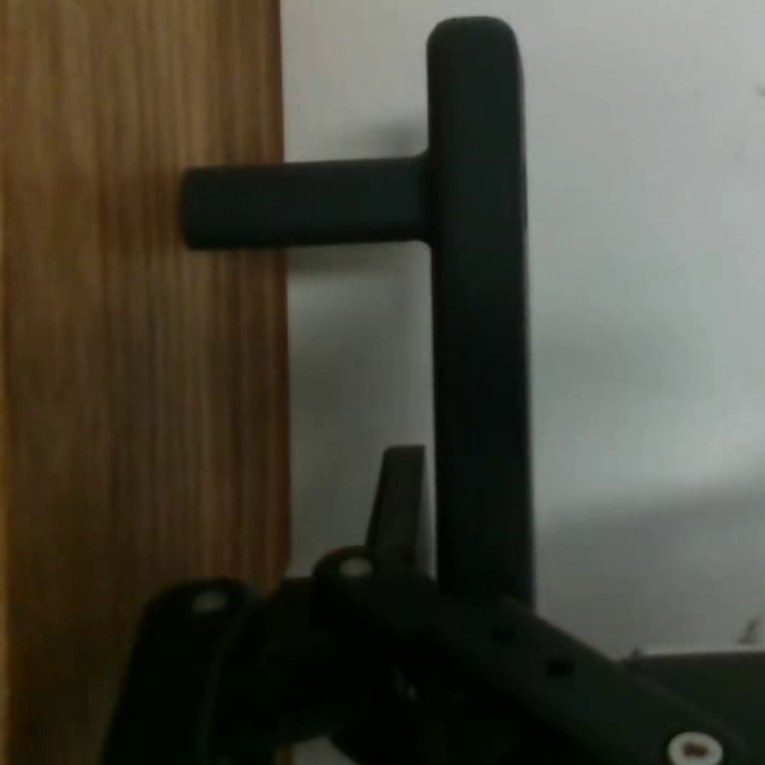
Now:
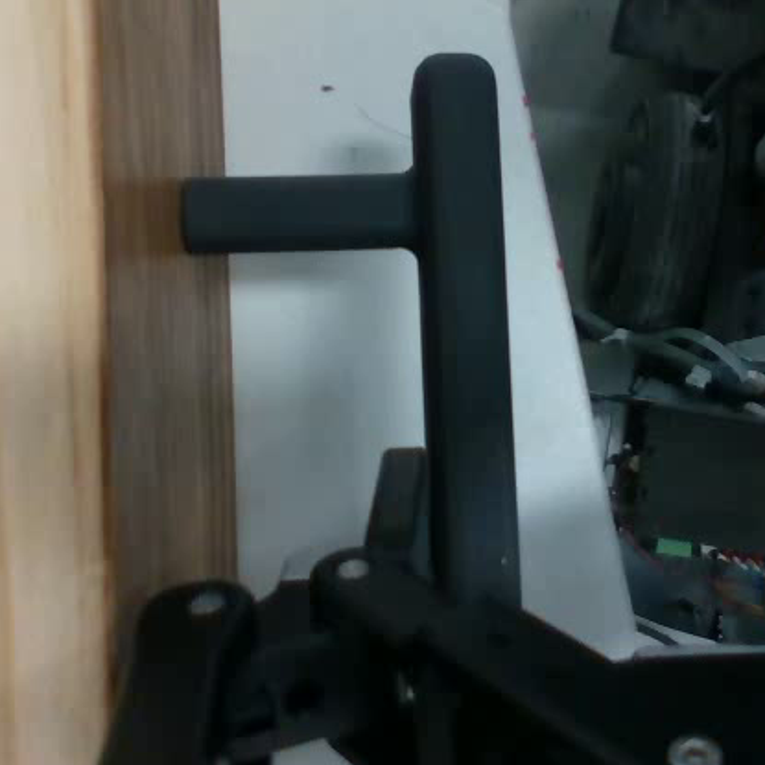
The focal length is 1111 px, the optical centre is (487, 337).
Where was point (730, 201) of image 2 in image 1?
out of view
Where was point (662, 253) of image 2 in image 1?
out of view
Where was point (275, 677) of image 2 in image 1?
moved
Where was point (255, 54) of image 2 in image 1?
out of view
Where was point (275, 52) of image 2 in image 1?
out of view
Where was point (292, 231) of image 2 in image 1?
moved
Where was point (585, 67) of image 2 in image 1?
out of view
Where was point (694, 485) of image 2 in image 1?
out of view
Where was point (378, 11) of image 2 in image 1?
out of view
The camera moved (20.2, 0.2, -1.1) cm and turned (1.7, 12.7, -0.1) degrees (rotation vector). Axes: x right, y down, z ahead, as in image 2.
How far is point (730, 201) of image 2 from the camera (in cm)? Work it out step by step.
Match in image 1: out of view, so can't triangulate
Depth: about 65.8 cm
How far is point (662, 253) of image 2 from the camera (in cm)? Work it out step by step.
Match in image 1: out of view, so can't triangulate
Depth: about 64.3 cm
